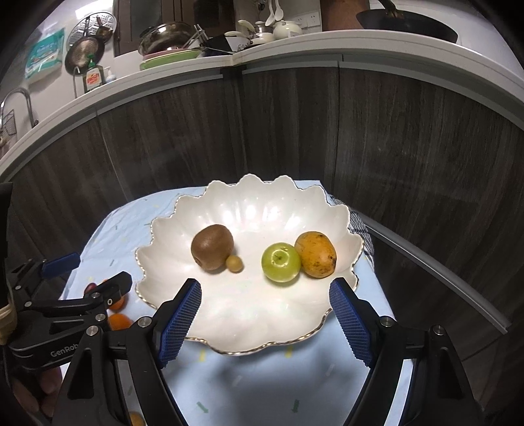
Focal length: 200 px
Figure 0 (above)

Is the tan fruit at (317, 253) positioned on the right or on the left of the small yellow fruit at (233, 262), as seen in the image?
right

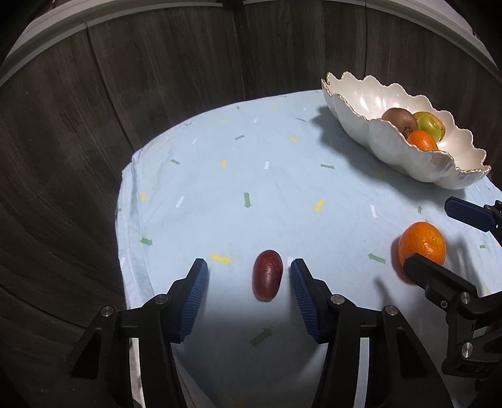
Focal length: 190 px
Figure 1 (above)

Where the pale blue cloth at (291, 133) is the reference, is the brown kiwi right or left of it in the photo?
right

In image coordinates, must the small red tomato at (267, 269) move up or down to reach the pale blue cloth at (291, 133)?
up

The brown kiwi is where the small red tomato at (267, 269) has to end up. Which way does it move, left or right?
right

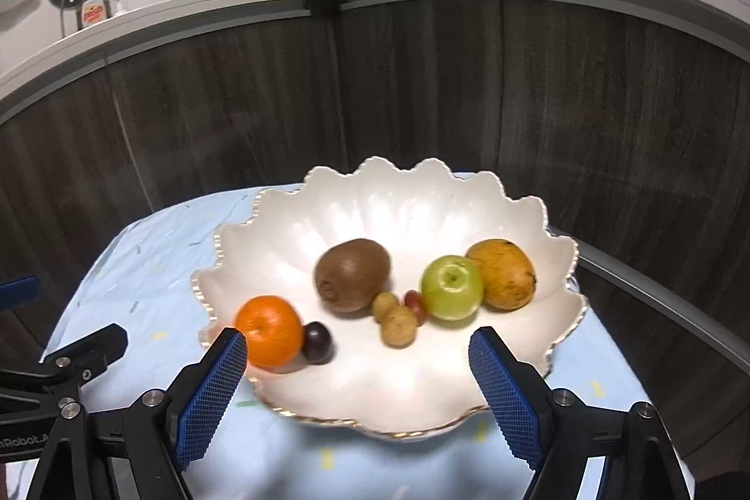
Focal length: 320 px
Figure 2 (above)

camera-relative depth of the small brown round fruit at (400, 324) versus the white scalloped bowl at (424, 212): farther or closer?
closer

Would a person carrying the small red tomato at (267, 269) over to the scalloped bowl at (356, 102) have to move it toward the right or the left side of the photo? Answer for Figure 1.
right

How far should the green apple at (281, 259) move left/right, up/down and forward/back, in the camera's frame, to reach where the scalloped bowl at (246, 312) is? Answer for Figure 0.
left by 40 millimetres, down by 64 millimetres, back by 7 millimetres

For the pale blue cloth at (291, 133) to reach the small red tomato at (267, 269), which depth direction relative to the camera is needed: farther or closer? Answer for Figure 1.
closer

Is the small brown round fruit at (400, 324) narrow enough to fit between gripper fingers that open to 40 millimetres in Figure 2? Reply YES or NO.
YES

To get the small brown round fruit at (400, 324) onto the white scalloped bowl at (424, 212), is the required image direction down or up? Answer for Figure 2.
up

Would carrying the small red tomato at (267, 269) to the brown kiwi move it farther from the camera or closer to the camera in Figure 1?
farther

